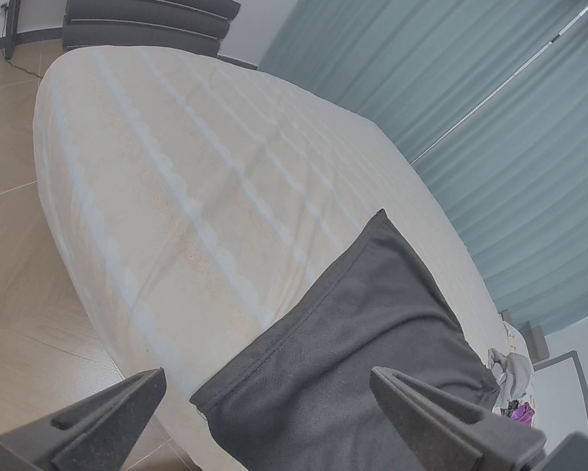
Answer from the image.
Question: Please determine whether the surface at (252, 232) is closer to the camera than the surface at (294, 171).
Answer: Yes

Question: Please determine whether the surface at (304, 364) is closer to the camera than the surface at (435, 129).
Answer: Yes

Question: Please determine whether the surface at (416, 304) is closer to the camera than the surface at (199, 316).
Answer: No

Question: Checking: how far is the surface at (152, 437) from my camera right now (meters)? Roughly is fine. Leave out the unit.
Answer: 0.29

Question: Give the 3D distance separating the surface at (294, 171) and the surface at (416, 304). Answer in meters. Roughly is fine. Leave out the unit.
Answer: 0.27

